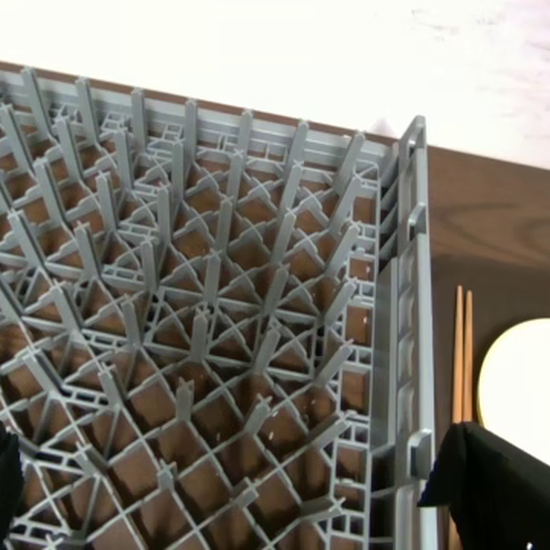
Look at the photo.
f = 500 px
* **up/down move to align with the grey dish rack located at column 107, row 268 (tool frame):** 122 mm down
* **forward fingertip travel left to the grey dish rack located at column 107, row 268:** 342 mm
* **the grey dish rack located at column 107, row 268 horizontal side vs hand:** left
